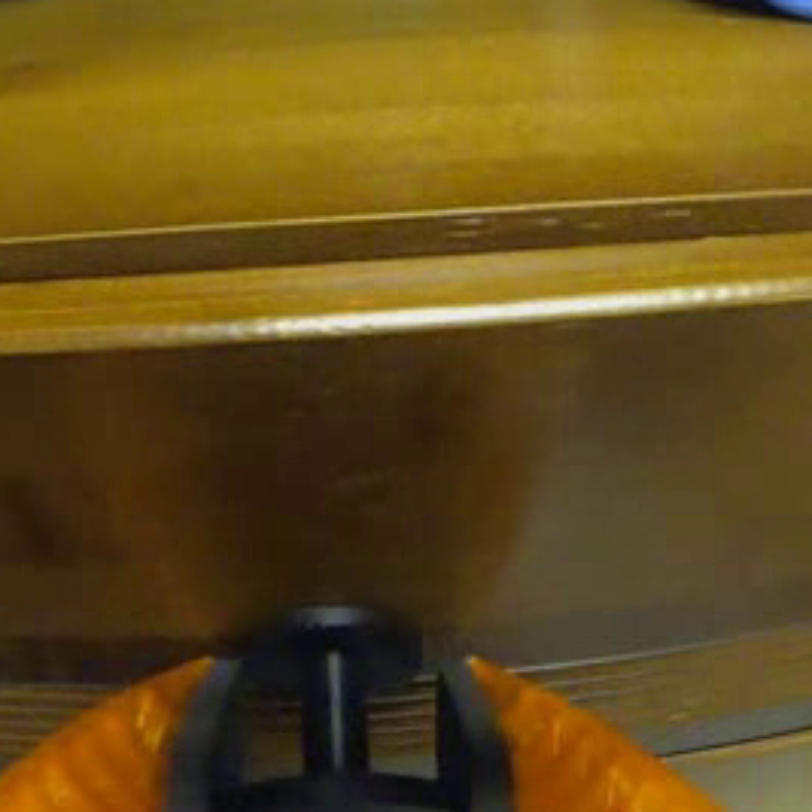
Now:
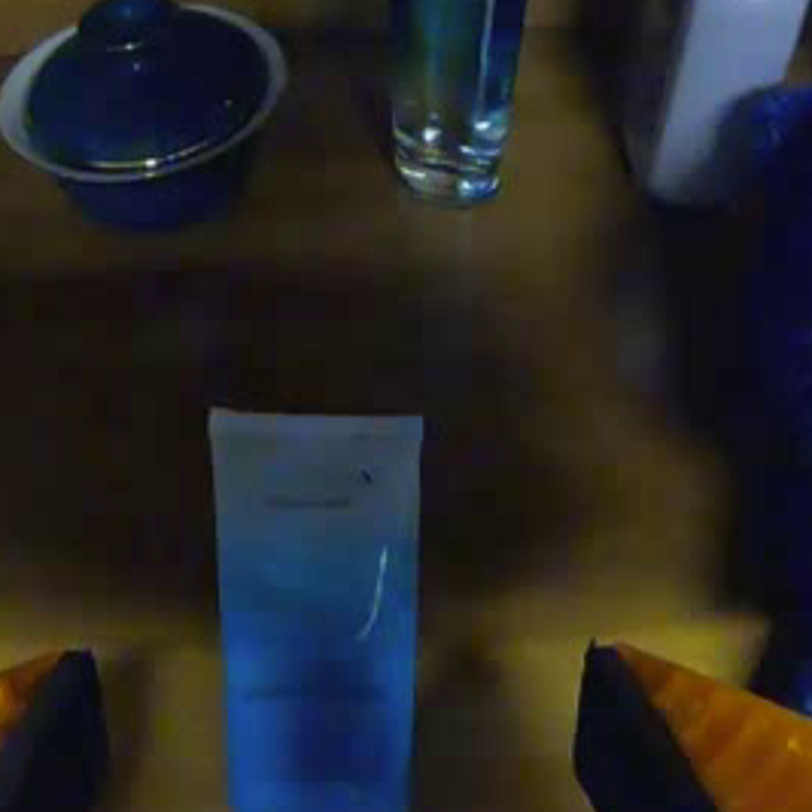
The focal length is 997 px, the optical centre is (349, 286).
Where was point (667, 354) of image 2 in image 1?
out of view
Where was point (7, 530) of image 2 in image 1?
out of view
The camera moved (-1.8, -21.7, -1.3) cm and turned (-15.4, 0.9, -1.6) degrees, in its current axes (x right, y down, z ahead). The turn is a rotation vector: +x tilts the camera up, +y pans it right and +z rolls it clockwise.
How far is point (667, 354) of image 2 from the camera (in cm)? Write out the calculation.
Same point in image 1: out of view, so can't triangulate
Estimated depth: about 24.2 cm
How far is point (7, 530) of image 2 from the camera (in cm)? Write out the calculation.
Same point in image 1: out of view, so can't triangulate
Estimated depth: about 21.6 cm
